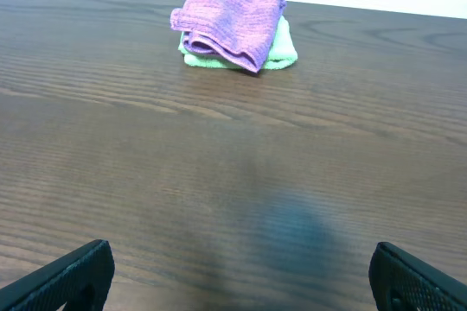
Input: side-to-side offset of the purple cloth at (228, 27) from fingertips
Report lengths in m. Use a full sentence.
Output: The sideways correction needed to align the end effector with the purple cloth is 0.013m to the left.
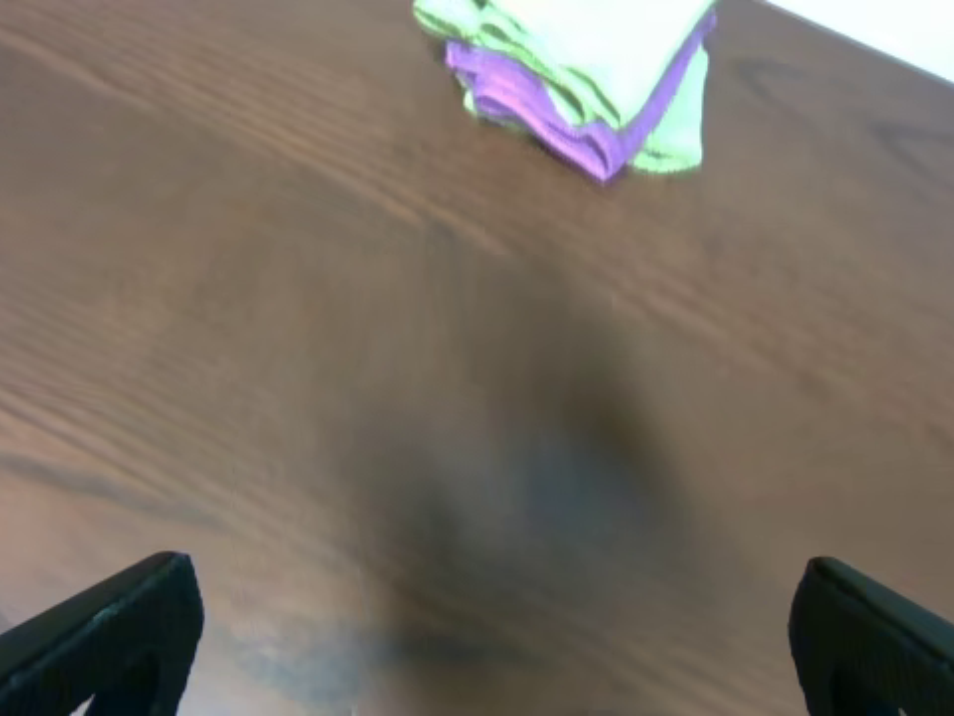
Input: side-to-side offset of the purple cloth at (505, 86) from fingertips
Report lengths in m. Use a full sentence.
Output: The sideways correction needed to align the end effector with the purple cloth is 0.009m to the right.
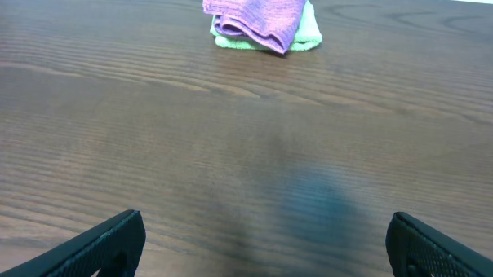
Input: side-to-side offset of the purple cloth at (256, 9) from fingertips
Report lengths in m. Use a full sentence.
Output: The sideways correction needed to align the end effector with the purple cloth is 0.009m to the left.
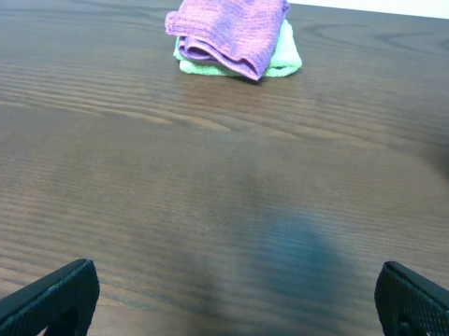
Input: side-to-side offset of the purple cloth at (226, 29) from fingertips
Report lengths in m. Use a full sentence.
Output: The sideways correction needed to align the end effector with the purple cloth is 0.009m to the left.
